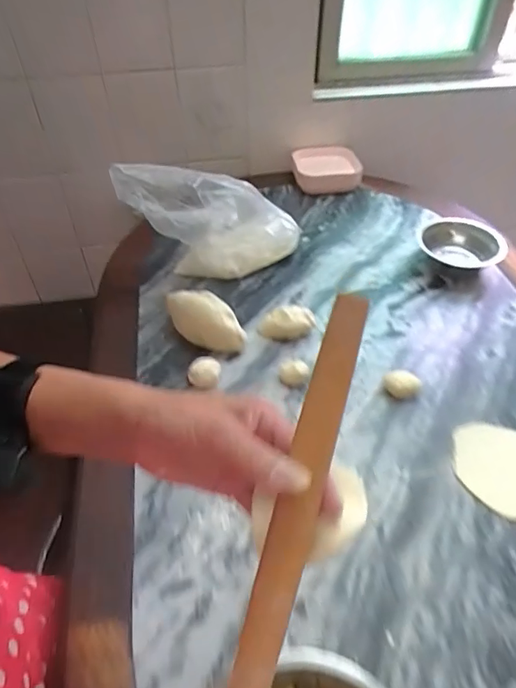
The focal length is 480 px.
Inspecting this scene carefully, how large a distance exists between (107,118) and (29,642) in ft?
3.429

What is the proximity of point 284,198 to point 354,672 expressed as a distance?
3.214 ft

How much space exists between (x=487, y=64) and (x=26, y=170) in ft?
3.920

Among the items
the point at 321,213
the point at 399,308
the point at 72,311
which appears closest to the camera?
the point at 399,308

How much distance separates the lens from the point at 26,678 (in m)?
0.430

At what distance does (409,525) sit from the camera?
0.564 meters

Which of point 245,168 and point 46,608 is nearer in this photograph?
point 46,608

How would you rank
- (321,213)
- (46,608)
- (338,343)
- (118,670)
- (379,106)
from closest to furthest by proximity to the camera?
(338,343) → (118,670) → (46,608) → (321,213) → (379,106)

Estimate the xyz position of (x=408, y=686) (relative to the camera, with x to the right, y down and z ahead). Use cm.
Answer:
(14.3, 32.6, 45.4)

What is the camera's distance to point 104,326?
88.4cm

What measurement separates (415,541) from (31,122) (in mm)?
1115

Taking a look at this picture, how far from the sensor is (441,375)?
2.404ft

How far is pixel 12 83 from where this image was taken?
3.231 feet

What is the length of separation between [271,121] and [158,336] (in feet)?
2.114

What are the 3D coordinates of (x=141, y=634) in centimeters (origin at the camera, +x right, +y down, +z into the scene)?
(-11.8, 29.6, 48.6)

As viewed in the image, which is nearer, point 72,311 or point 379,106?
point 379,106

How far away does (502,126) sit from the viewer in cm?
138.5

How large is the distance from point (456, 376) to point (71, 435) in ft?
1.951

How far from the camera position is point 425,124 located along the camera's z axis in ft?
4.328

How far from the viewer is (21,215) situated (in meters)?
1.261

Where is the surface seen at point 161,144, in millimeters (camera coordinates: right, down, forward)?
(-245, -506, 1209)

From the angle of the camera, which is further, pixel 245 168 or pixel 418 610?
pixel 245 168

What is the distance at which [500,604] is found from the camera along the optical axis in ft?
1.657
